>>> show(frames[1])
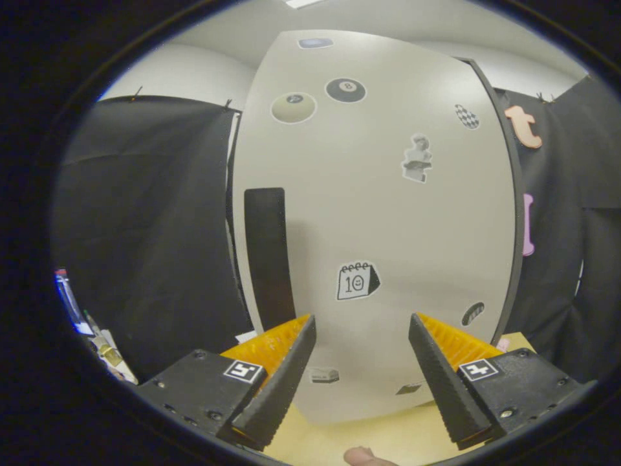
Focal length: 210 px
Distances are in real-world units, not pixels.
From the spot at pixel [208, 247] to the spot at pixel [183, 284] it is 10.0 inches.
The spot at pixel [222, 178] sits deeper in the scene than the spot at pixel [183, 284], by 6.9 inches.
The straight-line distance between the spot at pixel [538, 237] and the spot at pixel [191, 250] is 62.3 inches.
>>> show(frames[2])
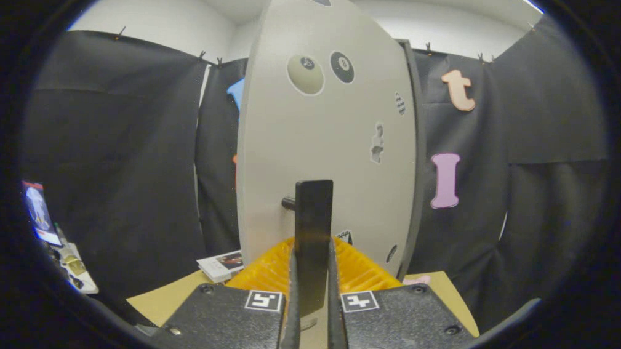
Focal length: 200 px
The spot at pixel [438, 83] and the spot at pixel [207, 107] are 56.5 inches apart.
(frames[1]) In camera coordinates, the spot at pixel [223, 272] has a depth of 41.0 inches.
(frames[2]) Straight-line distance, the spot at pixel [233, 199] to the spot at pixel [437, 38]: 74.7 inches.
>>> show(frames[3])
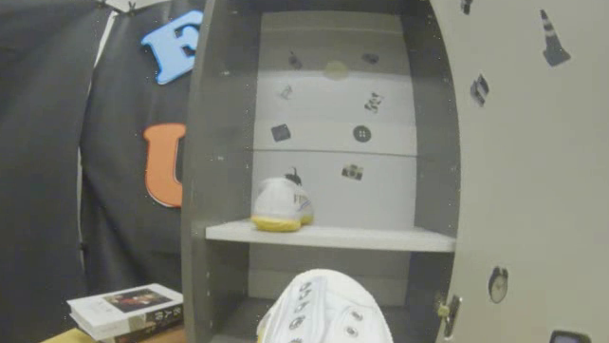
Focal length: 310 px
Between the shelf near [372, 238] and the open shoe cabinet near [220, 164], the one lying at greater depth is the open shoe cabinet.
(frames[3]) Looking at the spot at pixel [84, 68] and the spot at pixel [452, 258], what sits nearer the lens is the spot at pixel [452, 258].
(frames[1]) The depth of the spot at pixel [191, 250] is 36.4 inches.
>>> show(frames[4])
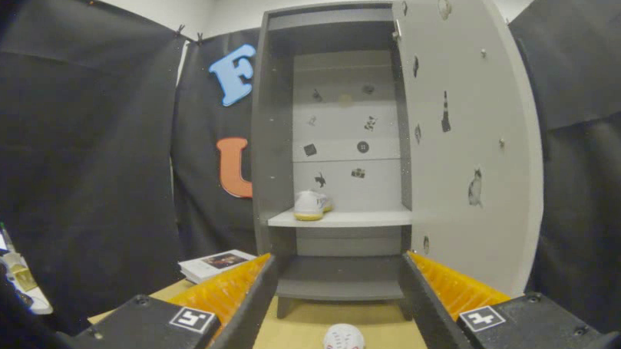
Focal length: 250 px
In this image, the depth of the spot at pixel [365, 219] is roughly 22.2 inches.
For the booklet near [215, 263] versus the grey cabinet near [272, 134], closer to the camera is the grey cabinet.
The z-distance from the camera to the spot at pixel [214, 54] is 45.7 inches.
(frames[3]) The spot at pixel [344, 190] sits 24.8 inches from the camera.
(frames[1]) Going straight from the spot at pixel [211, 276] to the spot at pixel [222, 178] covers 22.5 inches.
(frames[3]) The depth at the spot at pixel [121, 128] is 36.0 inches.
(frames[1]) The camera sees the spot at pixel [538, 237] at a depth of 19.4 inches.
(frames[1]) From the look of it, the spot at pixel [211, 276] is 38.8 inches from the camera.
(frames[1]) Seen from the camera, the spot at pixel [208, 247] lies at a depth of 39.1 inches.
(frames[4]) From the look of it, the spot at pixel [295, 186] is 32.0 inches from the camera.
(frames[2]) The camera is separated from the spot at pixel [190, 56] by 37.6 inches.
